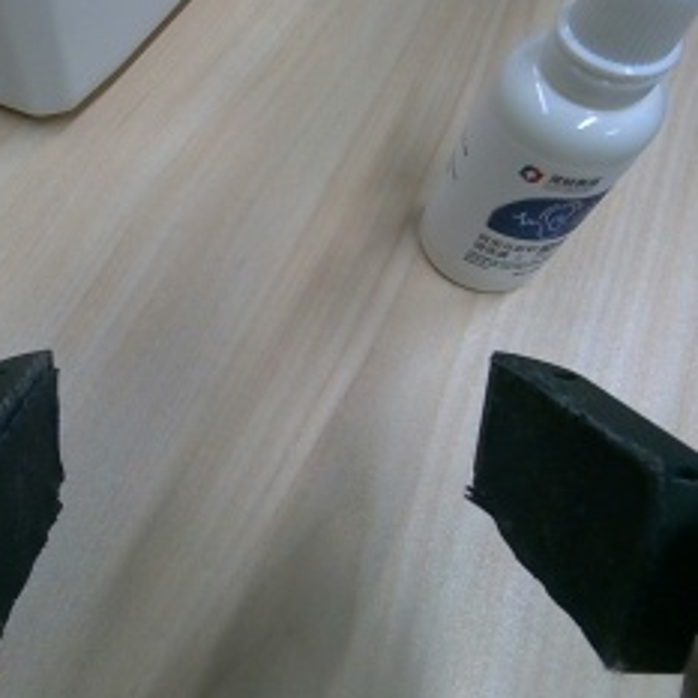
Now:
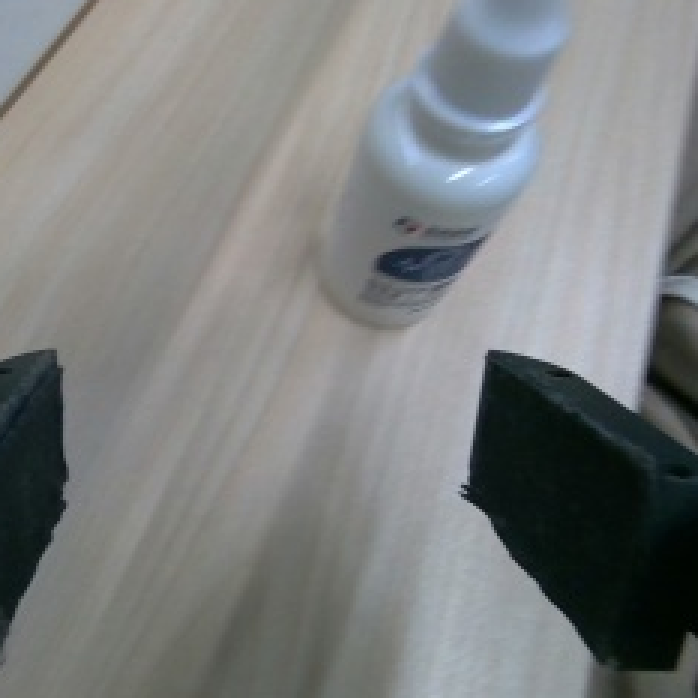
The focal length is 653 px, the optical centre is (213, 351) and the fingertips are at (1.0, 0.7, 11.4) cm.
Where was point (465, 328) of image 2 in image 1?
[562, 299]
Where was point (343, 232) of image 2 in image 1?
[454, 190]
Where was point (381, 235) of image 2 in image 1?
[501, 186]
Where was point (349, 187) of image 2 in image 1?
[465, 145]
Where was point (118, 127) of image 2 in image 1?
[225, 96]
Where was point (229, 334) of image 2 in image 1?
[331, 291]
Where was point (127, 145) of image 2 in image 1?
[233, 113]
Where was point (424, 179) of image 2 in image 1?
[555, 125]
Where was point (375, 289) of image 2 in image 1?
[484, 246]
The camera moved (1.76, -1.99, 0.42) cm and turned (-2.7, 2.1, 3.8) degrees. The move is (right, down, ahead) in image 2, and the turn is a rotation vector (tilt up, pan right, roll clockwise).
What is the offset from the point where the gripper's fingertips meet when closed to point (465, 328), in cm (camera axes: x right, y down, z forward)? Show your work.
Match in image 1: (562, 299)
Lens distortion: small
With the camera's turn undone = (562, 299) rotated by (2.7, -2.1, -3.8) degrees = (529, 247)
Parallax in y = 247 - 328 = -81 px
Pixels from centre = 247 - 351 = -104 px
Depth = (focal length * move down - pixels from centre * move ahead) / parallax = (653 * (-1.99) - (-104) * 0.42) / (-81) = (-1299.47 - (-43.68)) / (-81) = -1255.79 / (-81) = 15.5 cm
Right of the camera = (x - centre x) * depth / focal length = (465 - 213) * 15.5 / 653 = 6.0 cm
Down from the camera = (y - centre y) * depth / focal length = (328 - 351) * 15.5 / 653 = -0.5 cm
Offset = (right, down, depth) - fingertips = (6.0, -0.5, 15.5) - (1.0, 0.7, 11.4) = (5.0, -1.2, 4.1) cm
Is that point where the fingertips would close? no
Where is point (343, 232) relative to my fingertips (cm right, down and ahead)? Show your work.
Match in image 1: (454, 190)
Lens distortion: small
With the camera's turn undone = (454, 190) rotated by (2.7, -2.1, -3.8) degrees = (418, 144)
Parallax in y = 144 - 232 = -88 px
Pixels from centre = 144 - 351 = -207 px
Depth = (focal length * move down - pixels from centre * move ahead) / parallax = (653 * (-1.99) - (-207) * 0.42) / (-88) = (-1299.47 - (-86.94)) / (-88) = -1212.53 / (-88) = 13.8 cm
Right of the camera = (x - centre x) * depth / focal length = (343 - 213) * 13.8 / 653 = 2.7 cm
Down from the camera = (y - centre y) * depth / focal length = (232 - 351) * 13.8 / 653 = -2.5 cm
Offset = (right, down, depth) - fingertips = (2.7, -2.5, 13.8) - (1.0, 0.7, 11.4) = (1.7, -3.2, 2.4) cm
Is that point where the fingertips would close? no
